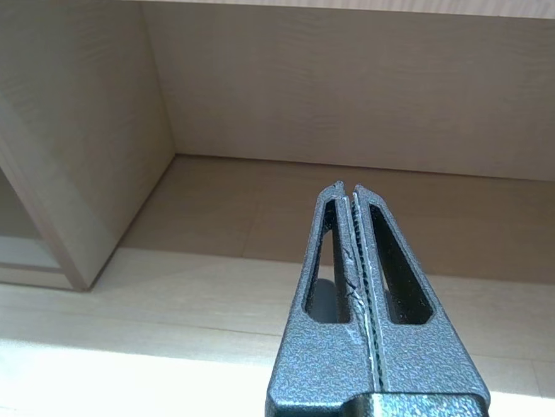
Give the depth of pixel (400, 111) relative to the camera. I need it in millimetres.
1051
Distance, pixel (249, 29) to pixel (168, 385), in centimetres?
80.6
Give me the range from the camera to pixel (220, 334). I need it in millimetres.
827
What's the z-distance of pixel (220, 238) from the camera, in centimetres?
102.1
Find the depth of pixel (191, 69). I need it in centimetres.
110.5
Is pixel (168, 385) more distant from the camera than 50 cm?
yes
